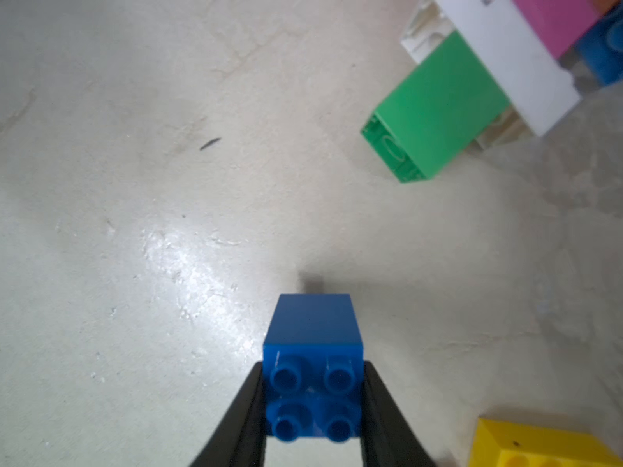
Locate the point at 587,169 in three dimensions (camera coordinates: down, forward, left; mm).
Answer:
(-29, 126, -135)

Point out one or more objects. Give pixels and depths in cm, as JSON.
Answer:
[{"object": "square blue studded lego brick", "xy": [313, 323], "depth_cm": 9.4}]

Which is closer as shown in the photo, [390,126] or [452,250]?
[390,126]

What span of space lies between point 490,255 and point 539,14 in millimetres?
92

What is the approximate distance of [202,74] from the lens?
0.405 feet

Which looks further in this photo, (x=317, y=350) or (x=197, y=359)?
(x=197, y=359)

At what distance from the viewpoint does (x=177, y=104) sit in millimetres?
125

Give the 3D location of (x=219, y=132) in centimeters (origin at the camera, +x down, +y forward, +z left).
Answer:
(-4.5, 12.6, 4.4)

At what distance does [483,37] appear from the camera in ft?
0.296

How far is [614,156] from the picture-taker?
0.125 meters

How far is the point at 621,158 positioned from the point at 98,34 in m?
0.255

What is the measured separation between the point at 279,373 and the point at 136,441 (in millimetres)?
128

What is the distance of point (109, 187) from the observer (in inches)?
5.13

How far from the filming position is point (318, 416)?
84 mm

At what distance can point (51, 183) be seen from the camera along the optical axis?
0.130 metres

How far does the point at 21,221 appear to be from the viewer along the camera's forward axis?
13.3 cm

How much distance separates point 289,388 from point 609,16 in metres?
0.180

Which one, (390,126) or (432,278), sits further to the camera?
(432,278)
